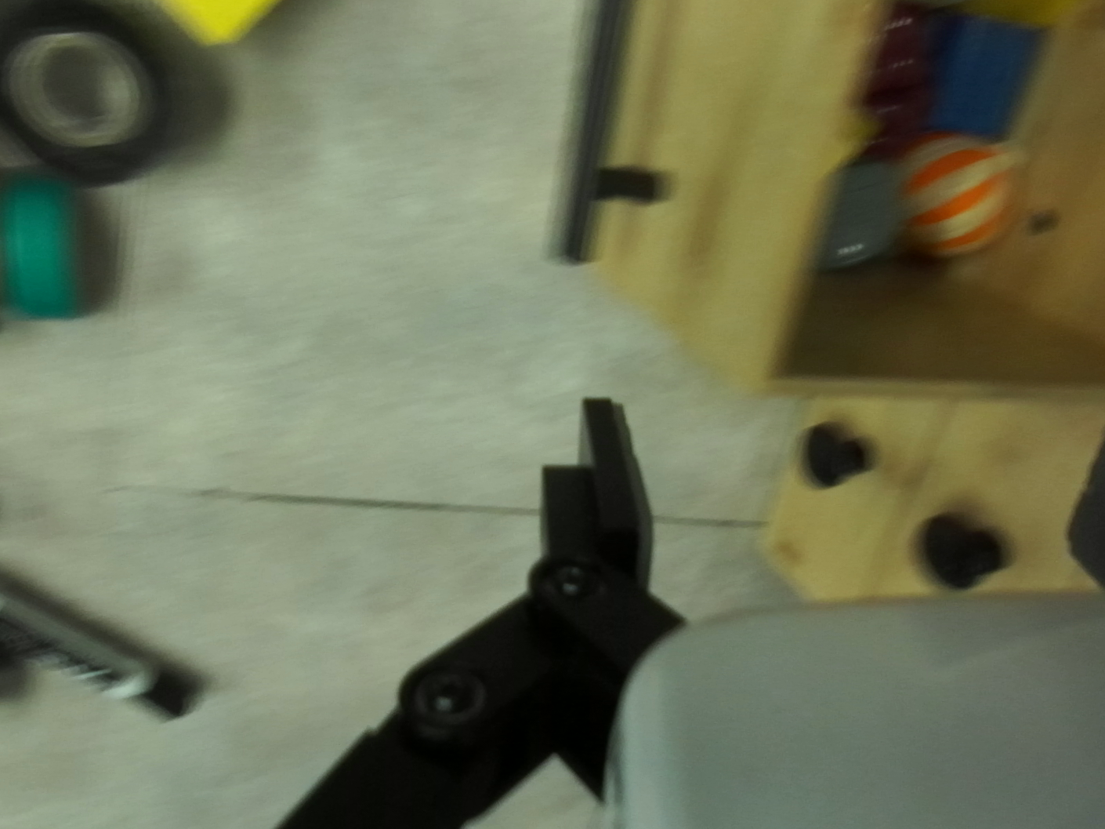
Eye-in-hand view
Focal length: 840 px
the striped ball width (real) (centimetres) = 4.4
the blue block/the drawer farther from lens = blue block
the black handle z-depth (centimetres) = 25.2
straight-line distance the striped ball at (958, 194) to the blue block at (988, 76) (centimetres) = 4.6
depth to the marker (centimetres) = 34.9
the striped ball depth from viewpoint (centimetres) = 32.8
